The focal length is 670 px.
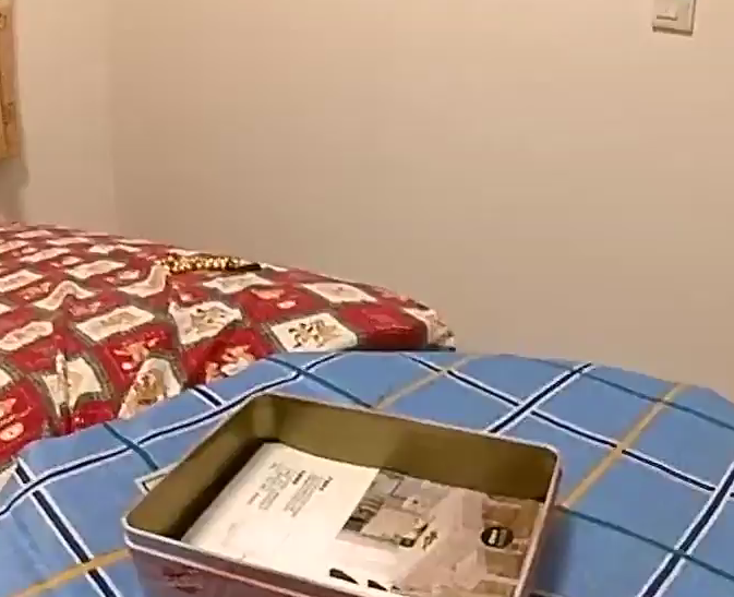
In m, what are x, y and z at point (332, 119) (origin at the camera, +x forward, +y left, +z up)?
(1.802, 0.104, 0.498)

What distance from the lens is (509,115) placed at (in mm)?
1495

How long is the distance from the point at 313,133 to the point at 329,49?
0.246 m

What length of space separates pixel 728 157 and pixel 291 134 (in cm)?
116.7

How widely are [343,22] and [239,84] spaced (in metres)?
0.428

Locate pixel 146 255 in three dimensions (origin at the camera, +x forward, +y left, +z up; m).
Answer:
(0.987, 0.334, 0.079)

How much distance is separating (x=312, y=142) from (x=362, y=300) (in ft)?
3.859

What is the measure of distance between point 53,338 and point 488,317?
1203 mm

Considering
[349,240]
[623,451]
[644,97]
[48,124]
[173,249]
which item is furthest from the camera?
[48,124]

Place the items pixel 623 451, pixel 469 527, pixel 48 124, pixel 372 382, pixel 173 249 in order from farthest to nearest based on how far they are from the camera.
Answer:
pixel 48 124 > pixel 173 249 > pixel 372 382 > pixel 623 451 > pixel 469 527

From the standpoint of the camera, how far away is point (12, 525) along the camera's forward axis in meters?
0.344

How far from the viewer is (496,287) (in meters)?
1.629

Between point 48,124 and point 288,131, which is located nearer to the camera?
point 288,131

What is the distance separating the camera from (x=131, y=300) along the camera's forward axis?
2.445 feet

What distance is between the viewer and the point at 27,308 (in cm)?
79.8

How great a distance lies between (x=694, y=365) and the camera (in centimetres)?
136.0

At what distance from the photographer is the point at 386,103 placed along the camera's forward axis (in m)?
1.685

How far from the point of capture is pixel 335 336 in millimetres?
655

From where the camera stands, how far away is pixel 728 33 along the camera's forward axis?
1151 millimetres

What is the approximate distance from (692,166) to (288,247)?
46.12 inches

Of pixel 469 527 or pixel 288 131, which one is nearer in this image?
pixel 469 527

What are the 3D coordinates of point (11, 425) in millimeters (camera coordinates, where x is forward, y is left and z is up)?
(488, 294, -82)

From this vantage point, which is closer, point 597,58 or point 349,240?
point 597,58
